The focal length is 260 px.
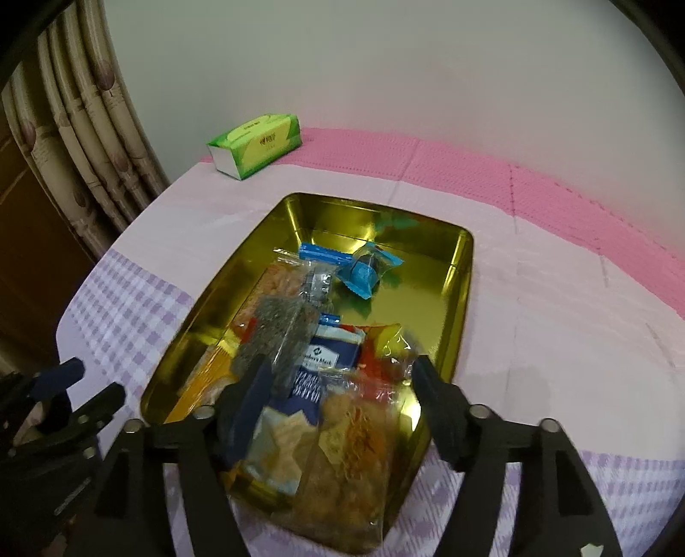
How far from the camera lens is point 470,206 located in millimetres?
299

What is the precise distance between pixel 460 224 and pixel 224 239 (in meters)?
0.29

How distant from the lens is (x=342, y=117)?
43.1 centimetres

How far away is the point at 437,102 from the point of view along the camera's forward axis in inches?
13.15

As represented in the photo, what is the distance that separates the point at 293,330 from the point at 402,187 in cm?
25.5

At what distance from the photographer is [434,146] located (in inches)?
15.49

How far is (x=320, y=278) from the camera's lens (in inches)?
8.40

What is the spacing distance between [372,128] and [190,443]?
1.696 ft

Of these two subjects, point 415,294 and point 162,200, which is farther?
point 162,200

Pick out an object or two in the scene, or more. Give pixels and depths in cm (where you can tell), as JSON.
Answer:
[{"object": "gold tin tray", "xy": [465, 265]}, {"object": "pink mat", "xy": [513, 180], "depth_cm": 32.9}, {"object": "blue packet", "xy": [363, 274], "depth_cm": 22.6}, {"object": "navy cracker pack", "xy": [325, 363], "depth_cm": 16.9}, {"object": "grey block", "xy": [274, 338], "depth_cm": 17.1}]

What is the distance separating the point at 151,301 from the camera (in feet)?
0.85

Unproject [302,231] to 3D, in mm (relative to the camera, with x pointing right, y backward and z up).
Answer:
(-44, -290, 65)

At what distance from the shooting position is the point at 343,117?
430mm

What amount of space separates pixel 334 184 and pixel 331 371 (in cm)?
27.0

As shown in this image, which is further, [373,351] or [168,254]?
[168,254]

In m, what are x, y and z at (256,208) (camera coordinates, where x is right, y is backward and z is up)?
(-0.116, -0.333, 0.109)

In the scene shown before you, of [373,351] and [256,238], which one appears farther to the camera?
[256,238]

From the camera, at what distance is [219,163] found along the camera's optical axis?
0.40m
